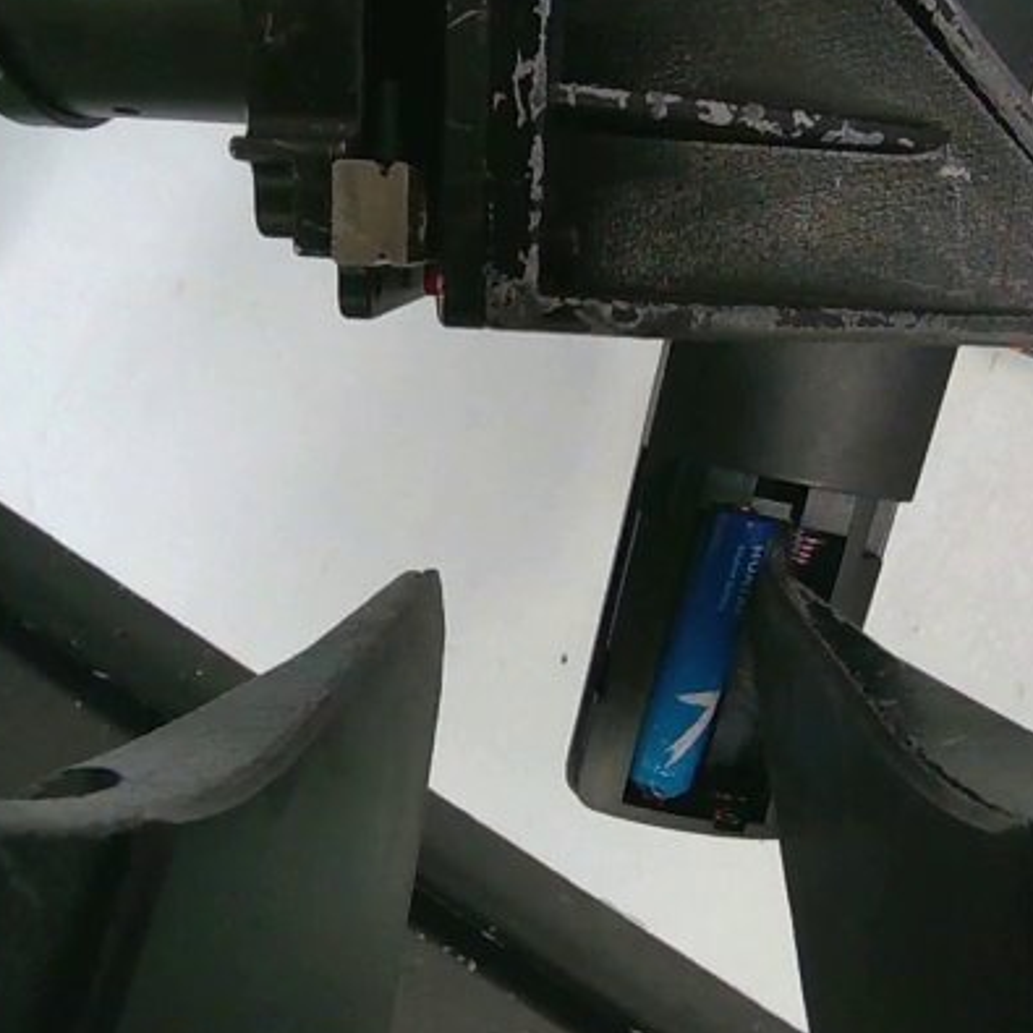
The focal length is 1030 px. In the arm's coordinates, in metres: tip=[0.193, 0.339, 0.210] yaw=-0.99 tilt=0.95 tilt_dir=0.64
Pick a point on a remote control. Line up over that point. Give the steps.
Remote control: pixel (814, 417)
Spot straight below the gripper: (594, 595)
Error right in the image ≈ 0.031 m
Error up in the image ≈ 0.024 m
Image right, in the arm's axes = (cos(yaw), sin(yaw)) = (cos(-0.99), sin(-0.99)) = (0.549, -0.836)
Image up, in the arm's axes = (-sin(yaw), cos(yaw)) = (0.836, 0.549)
Move = error right × image right + error up × image up = 0.031 × (0.549, -0.836) + 0.024 × (0.836, 0.549) = (0.037, -0.013) m
Goal = tip + move = (0.193, 0.339) + (0.037, -0.013) = (0.230, 0.326) m
Distance to move = √(0.037² + (-0.013)²) = 0.039 m
Lined up before the move (within 0.02 m)? 0.039 ≥ 0.02, so no
